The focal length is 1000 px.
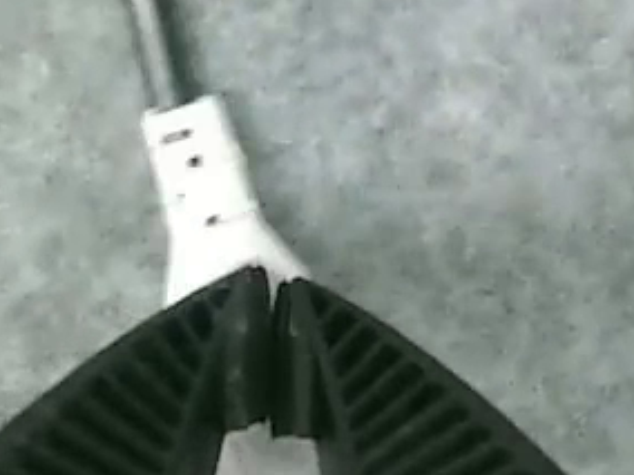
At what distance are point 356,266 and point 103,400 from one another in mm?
42

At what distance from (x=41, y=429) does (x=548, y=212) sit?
69 mm

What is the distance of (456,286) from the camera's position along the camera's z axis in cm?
13.5

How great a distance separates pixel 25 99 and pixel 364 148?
1.65 inches

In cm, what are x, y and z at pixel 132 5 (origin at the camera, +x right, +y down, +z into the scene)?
(-2.2, -2.8, 11.8)

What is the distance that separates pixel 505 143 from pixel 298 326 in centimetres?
3.6

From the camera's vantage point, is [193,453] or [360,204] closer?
[193,453]

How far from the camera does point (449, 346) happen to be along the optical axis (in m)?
0.138

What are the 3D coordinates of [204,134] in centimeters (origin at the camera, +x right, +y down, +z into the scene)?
(-1.4, -1.3, 12.3)

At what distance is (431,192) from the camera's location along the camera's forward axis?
0.130 meters

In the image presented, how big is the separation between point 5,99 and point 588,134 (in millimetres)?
73

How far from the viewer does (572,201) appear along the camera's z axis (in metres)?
0.131

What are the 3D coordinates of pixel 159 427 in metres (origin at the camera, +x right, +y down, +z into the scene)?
(-0.015, 0.018, 0.101)

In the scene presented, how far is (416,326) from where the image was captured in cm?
13.7

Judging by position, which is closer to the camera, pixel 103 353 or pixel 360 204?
pixel 103 353

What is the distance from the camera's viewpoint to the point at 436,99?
125 millimetres

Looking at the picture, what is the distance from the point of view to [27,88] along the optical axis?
0.122 metres

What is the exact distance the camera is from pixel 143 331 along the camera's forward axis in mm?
111

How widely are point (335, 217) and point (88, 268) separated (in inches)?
1.28

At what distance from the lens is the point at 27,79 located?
0.121m
